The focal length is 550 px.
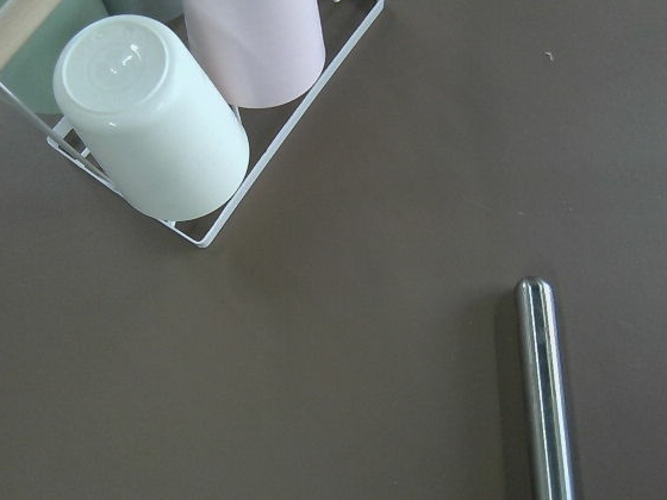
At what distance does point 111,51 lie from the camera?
232 mm

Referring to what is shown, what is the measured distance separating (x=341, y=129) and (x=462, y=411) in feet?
0.690

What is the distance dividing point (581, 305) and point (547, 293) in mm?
35

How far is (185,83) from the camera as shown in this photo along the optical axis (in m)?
0.235

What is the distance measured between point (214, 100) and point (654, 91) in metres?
0.327

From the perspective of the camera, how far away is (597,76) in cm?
40.6

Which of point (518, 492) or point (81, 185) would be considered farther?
point (81, 185)

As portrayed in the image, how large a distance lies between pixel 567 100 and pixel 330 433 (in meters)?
0.289

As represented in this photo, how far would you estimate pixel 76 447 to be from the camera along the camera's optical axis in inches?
13.85

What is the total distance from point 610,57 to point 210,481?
1.340 feet

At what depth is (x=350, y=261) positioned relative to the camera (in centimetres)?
37.7

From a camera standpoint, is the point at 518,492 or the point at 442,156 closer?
the point at 518,492

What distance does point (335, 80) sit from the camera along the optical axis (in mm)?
403

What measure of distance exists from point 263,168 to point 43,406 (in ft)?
0.696

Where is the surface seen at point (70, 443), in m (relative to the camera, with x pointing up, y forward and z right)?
(-0.123, 0.352, -0.167)

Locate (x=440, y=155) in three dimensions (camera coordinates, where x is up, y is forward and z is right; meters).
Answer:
(0.067, 0.393, 0.075)

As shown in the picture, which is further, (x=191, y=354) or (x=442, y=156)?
(x=442, y=156)

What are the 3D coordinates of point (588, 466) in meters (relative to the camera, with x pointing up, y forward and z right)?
(-0.140, 0.352, 0.165)

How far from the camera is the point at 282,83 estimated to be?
294mm

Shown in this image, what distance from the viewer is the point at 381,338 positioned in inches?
14.44

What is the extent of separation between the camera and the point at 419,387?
0.361 m
